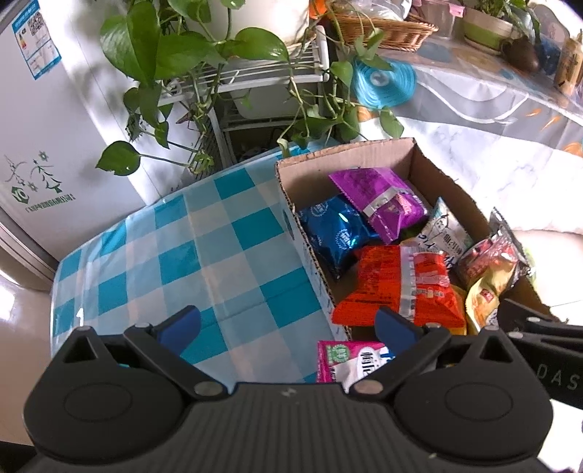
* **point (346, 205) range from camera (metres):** 0.258
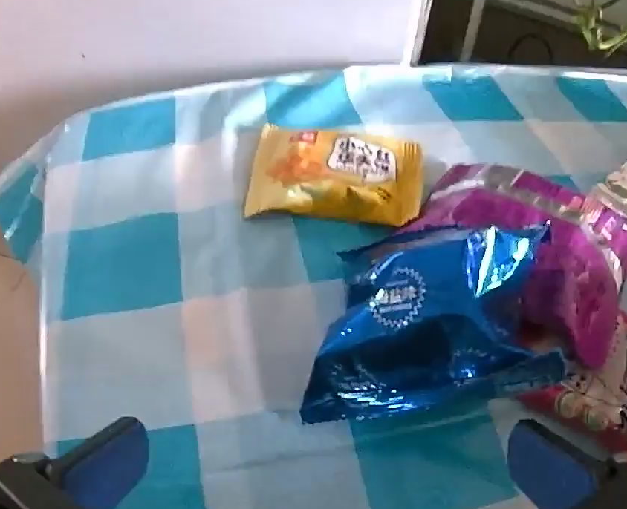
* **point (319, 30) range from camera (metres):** 0.356
